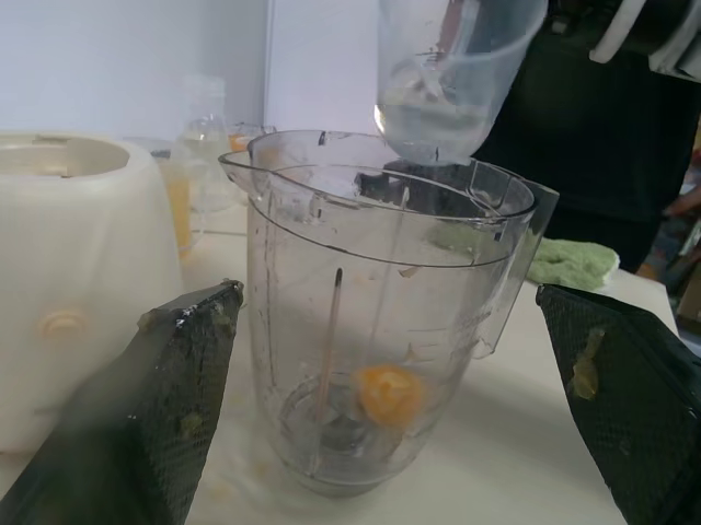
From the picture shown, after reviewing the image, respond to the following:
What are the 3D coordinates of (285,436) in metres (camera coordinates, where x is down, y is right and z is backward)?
(0.085, -0.031, -0.210)

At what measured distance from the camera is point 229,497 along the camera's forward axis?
0.734ft

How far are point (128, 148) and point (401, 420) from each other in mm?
220

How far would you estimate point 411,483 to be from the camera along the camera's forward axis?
0.246 metres

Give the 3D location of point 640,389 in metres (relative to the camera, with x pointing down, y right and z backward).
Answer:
(0.020, 0.045, -0.066)

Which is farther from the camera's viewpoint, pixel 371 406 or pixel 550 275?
pixel 550 275

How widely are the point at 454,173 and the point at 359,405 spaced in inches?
5.03

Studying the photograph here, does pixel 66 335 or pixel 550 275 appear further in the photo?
pixel 550 275

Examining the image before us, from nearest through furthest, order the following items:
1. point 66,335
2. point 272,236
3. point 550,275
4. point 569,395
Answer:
point 569,395 < point 272,236 < point 66,335 < point 550,275

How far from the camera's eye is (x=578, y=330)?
0.269 ft

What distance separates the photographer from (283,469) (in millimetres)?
242

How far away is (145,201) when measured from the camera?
221mm

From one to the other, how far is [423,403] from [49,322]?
181 millimetres

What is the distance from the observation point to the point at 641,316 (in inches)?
2.90

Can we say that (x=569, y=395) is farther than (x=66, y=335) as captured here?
No

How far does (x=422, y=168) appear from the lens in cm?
23.5

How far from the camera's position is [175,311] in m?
0.074

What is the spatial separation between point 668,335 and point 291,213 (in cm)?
11.3

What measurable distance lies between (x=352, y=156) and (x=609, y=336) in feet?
0.584

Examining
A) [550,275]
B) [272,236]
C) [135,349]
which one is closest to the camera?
[135,349]

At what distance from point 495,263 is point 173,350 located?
5.08 inches

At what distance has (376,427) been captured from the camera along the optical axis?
0.205 m

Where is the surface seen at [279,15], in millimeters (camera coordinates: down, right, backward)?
(-567, -159, -971)
